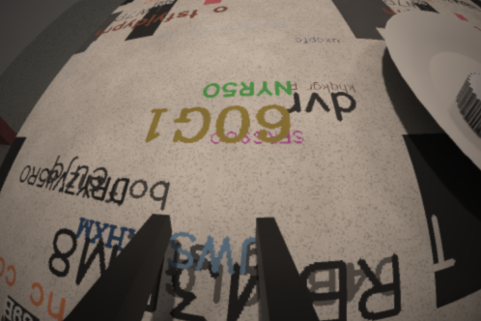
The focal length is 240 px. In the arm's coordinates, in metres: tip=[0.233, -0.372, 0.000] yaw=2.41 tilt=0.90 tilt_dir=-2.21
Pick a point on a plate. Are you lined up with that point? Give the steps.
Plate: at (443, 74)
Going straight down, the gripper lands at: (218, 233)
Offset right in the picture ≈ 0.177 m
Offset up in the picture ≈ 0.095 m
Picture right, in the arm's axes = (cos(yaw), sin(yaw)) = (cos(2.41), sin(2.41)) = (-0.744, 0.668)
Picture up, in the arm's axes = (-sin(yaw), cos(yaw)) = (-0.668, -0.744)
Move = offset right × picture right + offset up × picture up = 0.177 × (-0.744, 0.668) + 0.095 × (-0.668, -0.744) = (-0.195, 0.048) m
Goal = tip + move = (0.233, -0.372) + (-0.195, 0.048) = (0.038, -0.324) m
Distance to move = √((-0.195)² + 0.048²) = 0.201 m
Lined up (within 0.02 m)? 0.201 ≥ 0.02, so no
